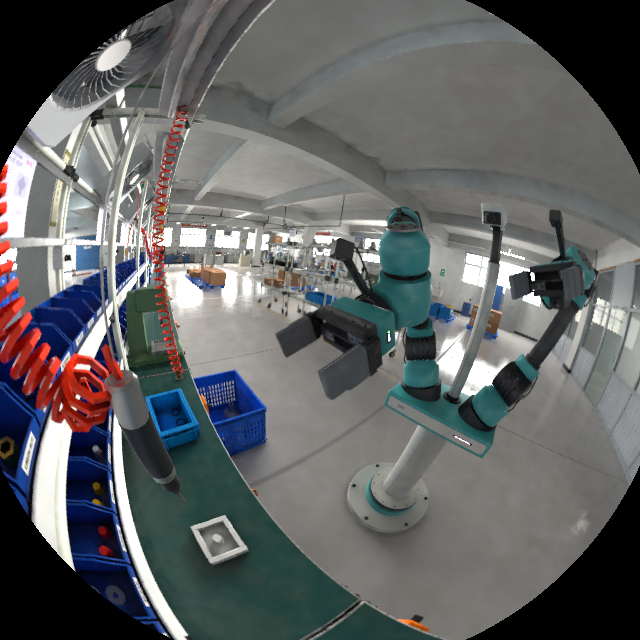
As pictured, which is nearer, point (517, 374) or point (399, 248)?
point (399, 248)

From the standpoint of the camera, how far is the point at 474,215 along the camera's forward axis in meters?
4.731

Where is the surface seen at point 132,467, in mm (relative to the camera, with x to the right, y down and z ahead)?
(-514, 404, 312)

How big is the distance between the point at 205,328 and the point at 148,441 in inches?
136.14

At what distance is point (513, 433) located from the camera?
137.4 centimetres

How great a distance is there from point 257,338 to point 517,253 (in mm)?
9900

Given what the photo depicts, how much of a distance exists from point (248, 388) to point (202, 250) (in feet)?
57.905

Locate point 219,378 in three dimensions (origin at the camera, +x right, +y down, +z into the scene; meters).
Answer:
(-0.783, 0.456, 1.482)

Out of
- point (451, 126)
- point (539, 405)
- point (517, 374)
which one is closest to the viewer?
point (517, 374)

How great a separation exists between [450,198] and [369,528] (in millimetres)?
6477

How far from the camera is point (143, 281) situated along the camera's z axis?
6.148 feet

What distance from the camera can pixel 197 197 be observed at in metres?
5.885

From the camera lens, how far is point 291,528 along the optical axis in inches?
28.74

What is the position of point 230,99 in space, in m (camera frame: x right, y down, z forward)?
(-1.164, -2.867, 1.487)

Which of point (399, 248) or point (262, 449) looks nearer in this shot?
point (399, 248)

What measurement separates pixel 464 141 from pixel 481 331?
11.083 feet

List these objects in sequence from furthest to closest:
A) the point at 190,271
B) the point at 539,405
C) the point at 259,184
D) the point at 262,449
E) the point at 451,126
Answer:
the point at 190,271, the point at 259,184, the point at 539,405, the point at 451,126, the point at 262,449

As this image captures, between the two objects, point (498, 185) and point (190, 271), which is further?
point (190, 271)

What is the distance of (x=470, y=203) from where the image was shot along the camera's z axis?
13.241 feet

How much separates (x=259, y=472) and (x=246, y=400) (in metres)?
0.558

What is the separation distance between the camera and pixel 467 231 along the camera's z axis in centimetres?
666.0

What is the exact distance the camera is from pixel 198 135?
97.06 inches

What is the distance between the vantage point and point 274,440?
136.6 cm
